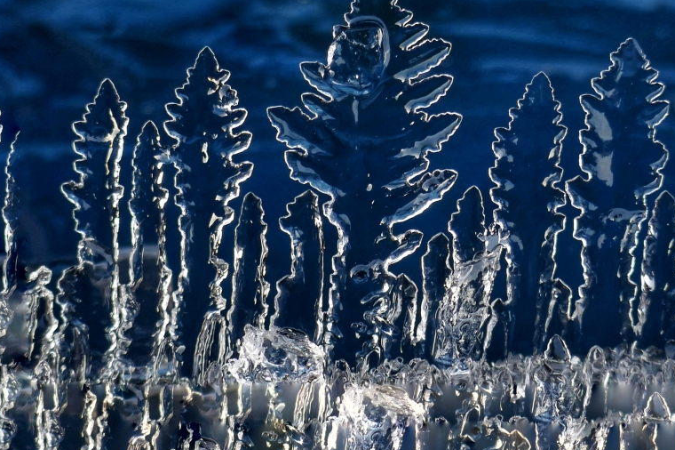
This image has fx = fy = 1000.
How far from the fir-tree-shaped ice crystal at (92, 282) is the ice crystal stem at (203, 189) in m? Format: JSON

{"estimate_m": 0.009}

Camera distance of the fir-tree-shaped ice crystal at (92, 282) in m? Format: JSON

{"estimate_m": 0.063}

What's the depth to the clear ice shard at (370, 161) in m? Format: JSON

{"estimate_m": 0.063}

